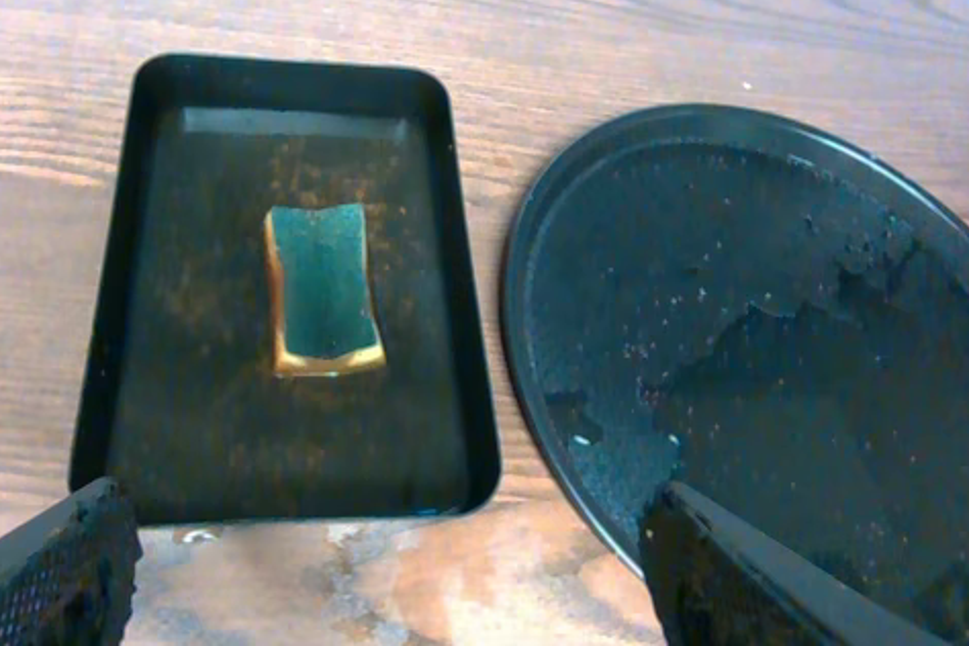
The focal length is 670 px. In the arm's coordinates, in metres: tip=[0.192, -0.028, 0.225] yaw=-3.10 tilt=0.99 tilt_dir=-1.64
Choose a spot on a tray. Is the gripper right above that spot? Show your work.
Tray: pixel (229, 442)
Where the gripper would land: (302, 614)
Error right in the picture: about -0.041 m
Error up in the picture: about 0.074 m
Picture right, in the arm's axes = (cos(yaw), sin(yaw)) = (cos(-3.10), sin(-3.10)) = (-0.999, -0.042)
Picture up, in the arm's axes = (-sin(yaw), cos(yaw)) = (0.042, -0.999)
Move = error right * picture right + error up * picture up = -0.041 * (-0.999, -0.042) + 0.074 * (0.042, -0.999) = (0.044, -0.072) m
New position = tip + move = (0.192, -0.028) + (0.044, -0.072) = (0.236, -0.100) m
Distance to move = sqrt(0.044^2 + (-0.072)^2) = 0.084 m
Lined up (within 0.02 m)? 0.084 >= 0.02, so no
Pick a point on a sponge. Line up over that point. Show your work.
Sponge: pixel (326, 326)
Where the gripper would land: (302, 614)
Error right in the picture: about 0.000 m
Error up in the picture: about 0.127 m
Picture right, in the arm's axes = (cos(yaw), sin(yaw)) = (cos(-3.10), sin(-3.10)) = (-0.999, -0.042)
Picture up, in the arm's axes = (-sin(yaw), cos(yaw)) = (0.042, -0.999)
Move = error right * picture right + error up * picture up = 0.000 * (-0.999, -0.042) + 0.127 * (0.042, -0.999) = (0.005, -0.127) m
New position = tip + move = (0.192, -0.028) + (0.005, -0.127) = (0.197, -0.155) m
Distance to move = sqrt(0.005^2 + (-0.127)^2) = 0.127 m
Lined up already (within 0.02 m)? 0.127 >= 0.02, so no
